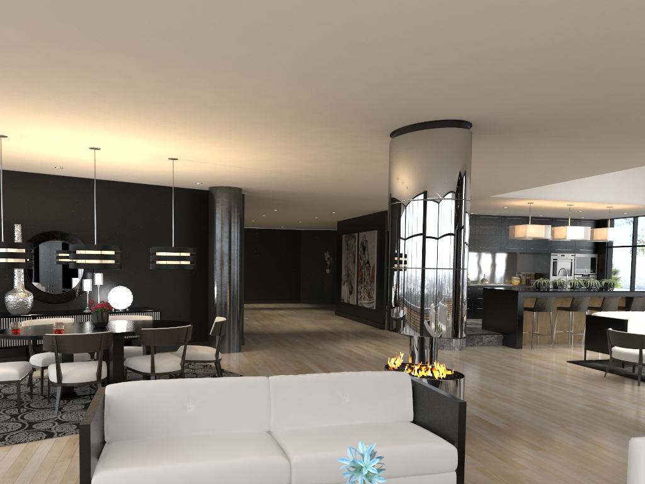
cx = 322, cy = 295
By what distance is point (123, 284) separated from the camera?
8.75 metres

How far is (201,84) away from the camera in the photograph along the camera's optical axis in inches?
151

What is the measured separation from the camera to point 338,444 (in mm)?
3096

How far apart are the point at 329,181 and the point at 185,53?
5.17 meters

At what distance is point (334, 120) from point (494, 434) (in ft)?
10.2

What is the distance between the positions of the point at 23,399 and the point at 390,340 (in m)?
6.85

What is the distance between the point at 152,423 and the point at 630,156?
5695mm

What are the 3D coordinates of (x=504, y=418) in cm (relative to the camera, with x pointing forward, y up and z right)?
(553, -123, 182)

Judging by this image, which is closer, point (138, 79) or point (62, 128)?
point (138, 79)

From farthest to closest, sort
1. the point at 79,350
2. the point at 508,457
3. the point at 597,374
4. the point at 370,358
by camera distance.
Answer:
the point at 370,358, the point at 597,374, the point at 79,350, the point at 508,457

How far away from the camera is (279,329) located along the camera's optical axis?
12509mm

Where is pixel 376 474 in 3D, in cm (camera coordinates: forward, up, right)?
(164, -53, 16)

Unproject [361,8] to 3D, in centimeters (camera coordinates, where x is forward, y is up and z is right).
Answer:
(266, 137, 19)

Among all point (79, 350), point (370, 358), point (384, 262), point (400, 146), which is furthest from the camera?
point (384, 262)

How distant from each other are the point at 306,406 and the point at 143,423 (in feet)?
3.19

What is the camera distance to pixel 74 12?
2743 millimetres

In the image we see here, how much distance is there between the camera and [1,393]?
618 centimetres

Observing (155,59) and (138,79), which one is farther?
(138,79)

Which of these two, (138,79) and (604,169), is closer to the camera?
(138,79)

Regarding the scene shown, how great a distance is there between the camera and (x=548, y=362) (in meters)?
8.85

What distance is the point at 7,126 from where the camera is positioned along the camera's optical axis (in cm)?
517

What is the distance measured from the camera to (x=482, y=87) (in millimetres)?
3816

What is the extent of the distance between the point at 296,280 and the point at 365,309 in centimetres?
700
